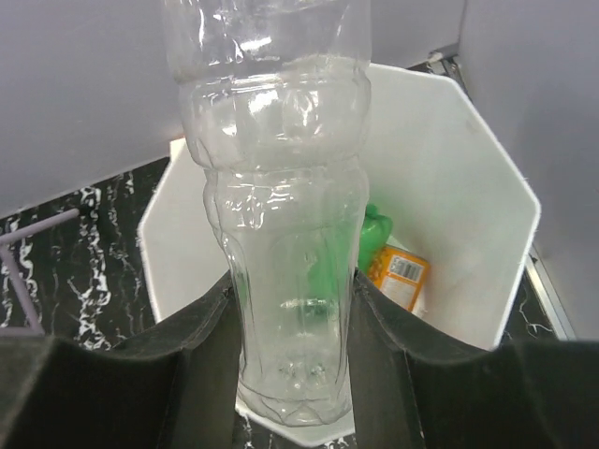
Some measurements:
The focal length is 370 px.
Let me check the distance from pixel 171,231 to pixel 317,380. Answer in mm.
152
Which object lies further away from the lens, pixel 223,104 or pixel 317,380?
pixel 317,380
Distance from camera to pixel 115,108: does it exceed 200 millimetres? Yes or no?
Yes.
From the camera's point of view, which is nearer: pixel 171,231 or pixel 277,294?
pixel 277,294
How far apart are pixel 115,108 and pixel 372,331 in real space, point to point? Answer in mm.
526
